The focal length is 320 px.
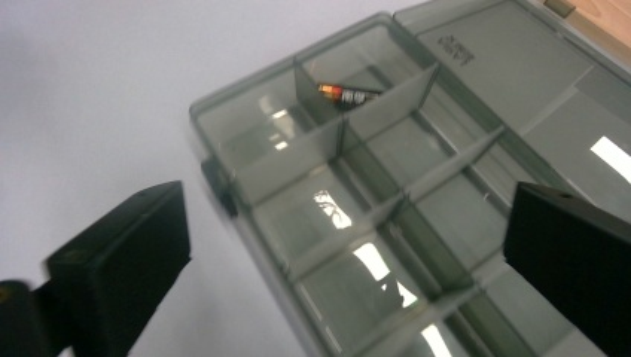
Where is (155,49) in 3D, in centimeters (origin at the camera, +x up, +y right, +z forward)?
(9.5, -11.8, 23.8)

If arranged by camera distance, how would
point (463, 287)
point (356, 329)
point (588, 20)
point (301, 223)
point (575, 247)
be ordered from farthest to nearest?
point (588, 20) > point (301, 223) > point (356, 329) > point (463, 287) > point (575, 247)

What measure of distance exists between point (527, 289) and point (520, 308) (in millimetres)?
11

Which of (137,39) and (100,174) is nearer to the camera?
(100,174)

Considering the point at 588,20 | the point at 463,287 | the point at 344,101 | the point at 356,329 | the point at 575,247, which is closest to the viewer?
the point at 575,247

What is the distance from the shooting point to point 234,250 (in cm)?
17.8

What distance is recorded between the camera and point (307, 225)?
0.18 metres

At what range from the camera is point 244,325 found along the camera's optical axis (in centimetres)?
16.3

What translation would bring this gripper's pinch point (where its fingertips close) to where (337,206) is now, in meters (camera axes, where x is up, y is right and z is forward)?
(-0.010, 0.004, 0.074)

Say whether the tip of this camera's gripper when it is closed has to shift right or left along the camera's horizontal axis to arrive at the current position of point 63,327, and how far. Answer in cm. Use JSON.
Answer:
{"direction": "left", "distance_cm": 5.2}

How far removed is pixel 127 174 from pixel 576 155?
0.909 ft

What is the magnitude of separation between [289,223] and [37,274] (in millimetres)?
139

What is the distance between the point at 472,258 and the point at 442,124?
85mm

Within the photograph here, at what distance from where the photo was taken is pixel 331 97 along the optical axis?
203 mm

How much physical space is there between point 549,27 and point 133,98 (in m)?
0.31

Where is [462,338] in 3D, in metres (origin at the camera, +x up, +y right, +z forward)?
(-0.078, 0.072, 0.157)

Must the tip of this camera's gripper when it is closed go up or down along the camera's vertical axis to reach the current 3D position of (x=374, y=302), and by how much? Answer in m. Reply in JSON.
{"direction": "down", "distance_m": 0.057}

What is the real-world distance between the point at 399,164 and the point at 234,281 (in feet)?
0.38

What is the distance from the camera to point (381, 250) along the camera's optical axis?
175 millimetres

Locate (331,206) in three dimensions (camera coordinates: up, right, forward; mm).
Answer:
(-16, 9, 187)

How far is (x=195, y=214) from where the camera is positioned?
187 millimetres

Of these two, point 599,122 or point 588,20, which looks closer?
point 599,122

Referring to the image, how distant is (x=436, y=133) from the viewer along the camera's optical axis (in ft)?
0.68

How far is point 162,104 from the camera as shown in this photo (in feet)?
0.72

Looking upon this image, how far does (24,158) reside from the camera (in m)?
0.20

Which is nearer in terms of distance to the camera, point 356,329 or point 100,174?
point 356,329

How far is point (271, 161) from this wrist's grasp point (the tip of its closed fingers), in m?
0.06
